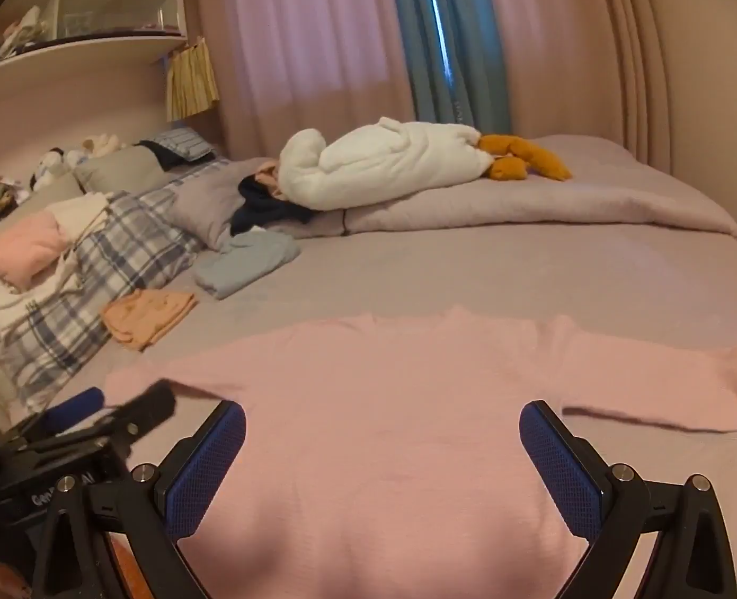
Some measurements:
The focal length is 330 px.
Prompt: How far away from the viewer does pixel x=341, y=493 sit? Use a full sentence.
Response: The depth of pixel x=341, y=493 is 25.3 centimetres.

Prompt: Tell me the distance from the viewpoint to pixel x=421, y=70. Use a full sentence.
Response: The distance from the camera to pixel x=421, y=70 is 115.6 centimetres.

Prompt: Give the depth of pixel x=203, y=287 relative to the camera. Use a full sentence.
Response: Seen from the camera, pixel x=203, y=287 lies at a depth of 71.5 centimetres.

